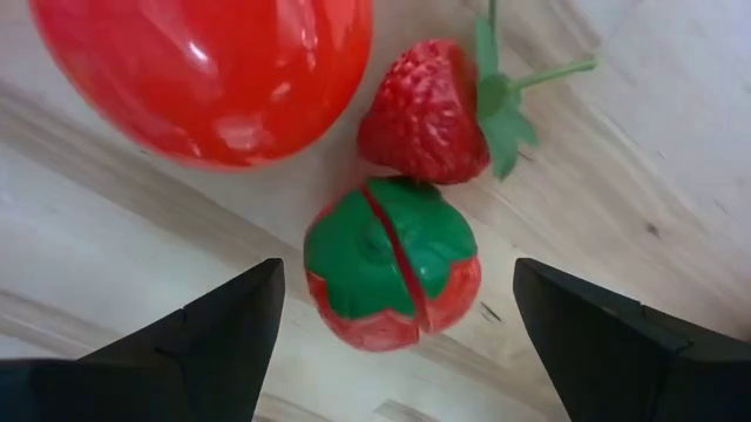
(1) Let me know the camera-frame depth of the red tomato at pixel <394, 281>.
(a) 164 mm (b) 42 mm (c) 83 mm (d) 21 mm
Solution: (c)
